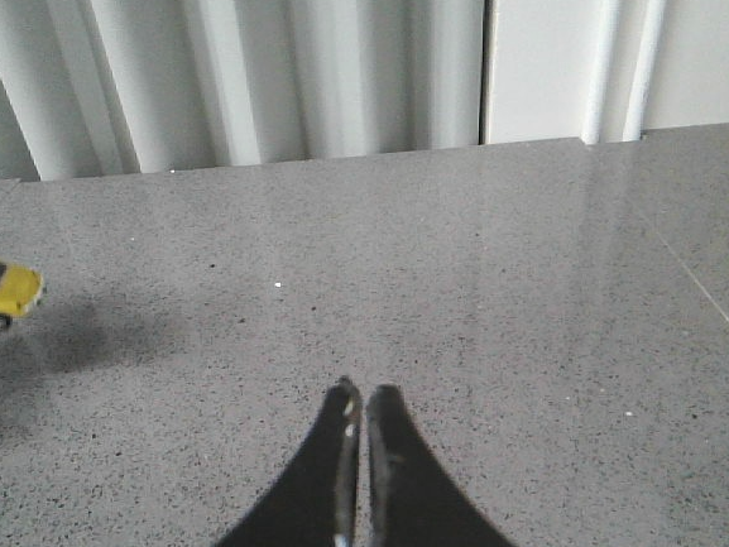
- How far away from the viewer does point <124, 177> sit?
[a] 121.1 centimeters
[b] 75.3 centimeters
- b
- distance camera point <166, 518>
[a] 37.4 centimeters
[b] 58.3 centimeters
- a
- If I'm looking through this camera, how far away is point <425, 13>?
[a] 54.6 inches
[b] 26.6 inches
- b
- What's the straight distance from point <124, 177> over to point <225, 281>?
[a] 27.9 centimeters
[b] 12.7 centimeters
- a
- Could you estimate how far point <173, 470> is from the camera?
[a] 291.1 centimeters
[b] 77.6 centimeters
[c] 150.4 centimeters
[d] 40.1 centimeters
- d
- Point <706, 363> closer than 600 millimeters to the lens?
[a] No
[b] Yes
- b
